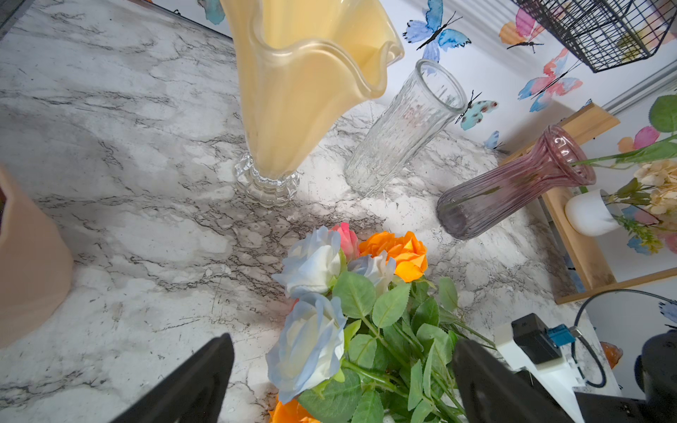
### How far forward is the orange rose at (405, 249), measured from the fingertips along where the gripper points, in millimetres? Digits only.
183

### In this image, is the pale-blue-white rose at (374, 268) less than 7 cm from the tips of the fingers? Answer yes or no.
No

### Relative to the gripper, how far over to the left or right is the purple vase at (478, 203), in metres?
0.234 to the right

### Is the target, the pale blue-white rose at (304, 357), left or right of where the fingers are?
left

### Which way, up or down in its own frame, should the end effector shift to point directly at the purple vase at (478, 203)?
down

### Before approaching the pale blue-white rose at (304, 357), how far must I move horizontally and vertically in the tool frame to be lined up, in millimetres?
26 to the left, 71 down

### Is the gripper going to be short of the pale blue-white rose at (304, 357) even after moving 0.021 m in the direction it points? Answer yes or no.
Yes

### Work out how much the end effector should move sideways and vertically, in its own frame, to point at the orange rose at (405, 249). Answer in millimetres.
79 to the right, 79 down

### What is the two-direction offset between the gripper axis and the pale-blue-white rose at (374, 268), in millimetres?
34 to the right, 64 down

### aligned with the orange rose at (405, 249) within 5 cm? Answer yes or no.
No

